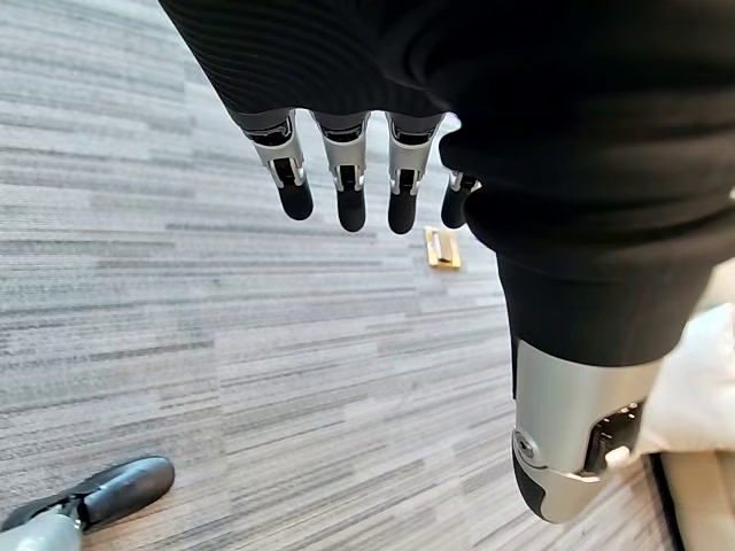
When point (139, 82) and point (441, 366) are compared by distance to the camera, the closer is point (139, 82).
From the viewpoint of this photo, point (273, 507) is 59.9 cm away.
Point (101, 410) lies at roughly 50.9 cm from the camera.
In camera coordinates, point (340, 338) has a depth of 73.3 cm.
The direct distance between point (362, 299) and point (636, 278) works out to 73.8 cm.
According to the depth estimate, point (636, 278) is 4.9 cm from the camera.
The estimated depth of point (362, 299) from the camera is 78.4 cm.
